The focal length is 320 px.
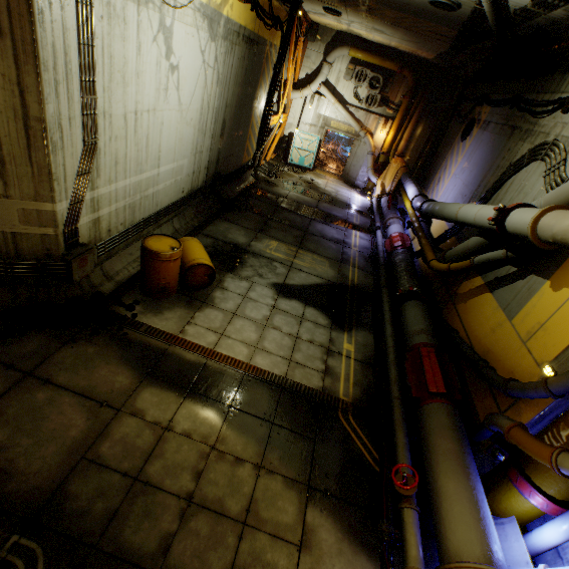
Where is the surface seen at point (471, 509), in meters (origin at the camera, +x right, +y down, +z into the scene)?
(2.45, 2.95, 4.25)

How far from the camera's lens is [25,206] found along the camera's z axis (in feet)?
15.9

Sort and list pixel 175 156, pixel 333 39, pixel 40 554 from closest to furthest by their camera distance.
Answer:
pixel 40 554 < pixel 175 156 < pixel 333 39

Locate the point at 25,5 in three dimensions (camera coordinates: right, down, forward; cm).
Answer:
(-297, -320, 365)

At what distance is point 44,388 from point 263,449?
3370 mm

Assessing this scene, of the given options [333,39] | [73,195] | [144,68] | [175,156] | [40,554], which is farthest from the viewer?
[333,39]

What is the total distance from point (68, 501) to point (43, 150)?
4.61m

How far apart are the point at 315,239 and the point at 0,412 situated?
9818 mm

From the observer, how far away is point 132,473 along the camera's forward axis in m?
4.11

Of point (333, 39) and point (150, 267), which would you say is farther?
point (333, 39)

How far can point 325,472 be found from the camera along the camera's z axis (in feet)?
16.0

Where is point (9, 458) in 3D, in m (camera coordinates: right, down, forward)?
(-3.38, 2.13, 3.85)

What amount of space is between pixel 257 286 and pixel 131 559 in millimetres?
5829

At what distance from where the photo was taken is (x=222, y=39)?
27.2 ft

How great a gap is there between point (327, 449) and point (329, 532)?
1148 mm

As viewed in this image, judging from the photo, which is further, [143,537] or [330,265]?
[330,265]

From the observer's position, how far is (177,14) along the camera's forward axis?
20.4 feet

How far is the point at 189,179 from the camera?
9.33 meters

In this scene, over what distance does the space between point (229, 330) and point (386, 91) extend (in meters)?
17.6

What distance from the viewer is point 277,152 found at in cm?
2081

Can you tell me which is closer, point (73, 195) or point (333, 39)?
point (73, 195)

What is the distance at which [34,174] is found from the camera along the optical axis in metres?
4.64

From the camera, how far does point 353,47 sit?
17.1 m
